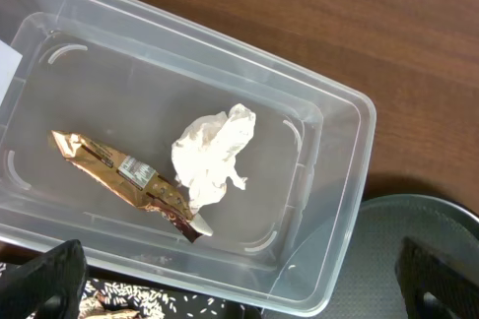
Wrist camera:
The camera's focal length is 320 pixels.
Measured at the fingertips, my distance to the gold-brown wrapper @ <126, 175> is 22.8 cm.
